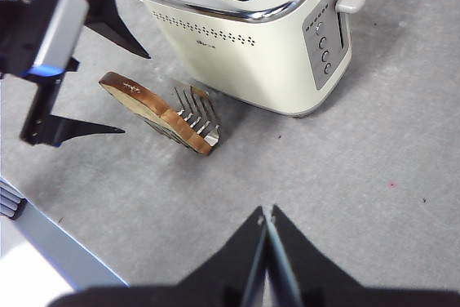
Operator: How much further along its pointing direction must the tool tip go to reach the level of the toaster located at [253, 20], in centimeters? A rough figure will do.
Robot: The toaster located at [253, 20]: 28 cm.
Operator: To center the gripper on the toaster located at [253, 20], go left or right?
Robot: Going by the photo, left.
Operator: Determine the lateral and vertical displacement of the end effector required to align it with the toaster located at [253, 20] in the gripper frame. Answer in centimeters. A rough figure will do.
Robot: It's 1 cm left and 5 cm up in the gripper's frame.
